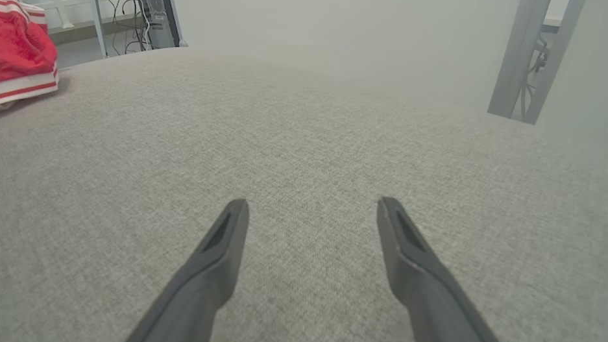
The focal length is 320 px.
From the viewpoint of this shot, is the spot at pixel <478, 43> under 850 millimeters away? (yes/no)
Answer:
yes
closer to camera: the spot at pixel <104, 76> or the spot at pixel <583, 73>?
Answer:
the spot at pixel <104, 76>
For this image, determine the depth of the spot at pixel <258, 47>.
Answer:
~841 millimeters
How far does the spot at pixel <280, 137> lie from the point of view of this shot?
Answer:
~214 millimeters
